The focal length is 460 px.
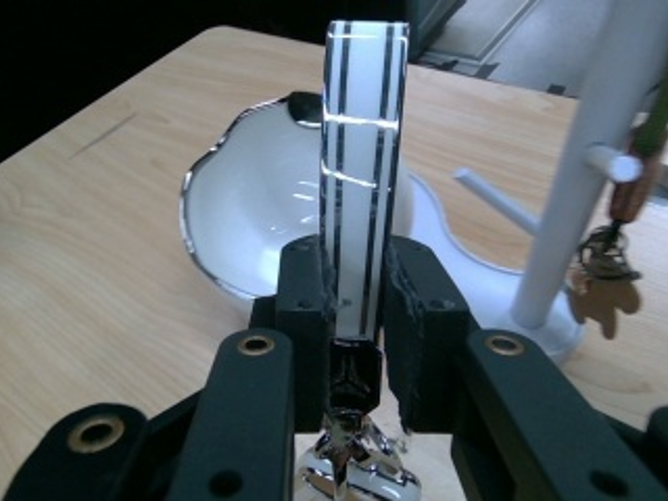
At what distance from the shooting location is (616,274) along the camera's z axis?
0.207m

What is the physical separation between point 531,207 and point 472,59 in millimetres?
1510

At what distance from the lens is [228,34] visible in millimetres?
599

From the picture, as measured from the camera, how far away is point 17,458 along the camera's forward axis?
26.2cm

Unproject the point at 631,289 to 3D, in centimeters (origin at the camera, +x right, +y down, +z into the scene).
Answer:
(13.1, 1.7, 20.5)

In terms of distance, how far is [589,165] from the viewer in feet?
0.559

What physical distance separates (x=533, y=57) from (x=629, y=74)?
5.587ft

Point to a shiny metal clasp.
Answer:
[349, 470]

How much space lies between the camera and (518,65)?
1585mm

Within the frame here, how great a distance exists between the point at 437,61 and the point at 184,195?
1621 millimetres

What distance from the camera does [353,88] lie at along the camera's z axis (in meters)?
0.085

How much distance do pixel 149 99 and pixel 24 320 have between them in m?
0.296

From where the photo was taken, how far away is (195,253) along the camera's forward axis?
0.837 feet

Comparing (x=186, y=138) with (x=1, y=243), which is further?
(x=186, y=138)

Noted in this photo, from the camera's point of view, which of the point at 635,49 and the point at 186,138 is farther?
the point at 186,138

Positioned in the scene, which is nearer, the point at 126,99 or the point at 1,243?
the point at 1,243

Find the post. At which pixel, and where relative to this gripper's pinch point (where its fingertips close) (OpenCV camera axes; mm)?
[595,157], offset (87, -39, 48)

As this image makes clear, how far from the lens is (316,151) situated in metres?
0.285

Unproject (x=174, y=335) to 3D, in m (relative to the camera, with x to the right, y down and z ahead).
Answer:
(-0.109, 0.057, 0.304)

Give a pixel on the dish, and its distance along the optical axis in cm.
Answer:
(272, 224), 31.1 cm
